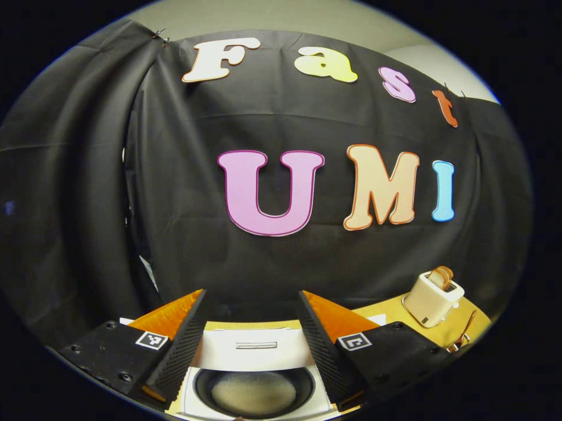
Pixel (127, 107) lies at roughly 31.9 cm from the camera.
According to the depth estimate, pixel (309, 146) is 49.7 cm from the camera.
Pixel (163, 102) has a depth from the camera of 40.6 cm.
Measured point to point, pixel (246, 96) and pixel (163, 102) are 27.0 cm apart.
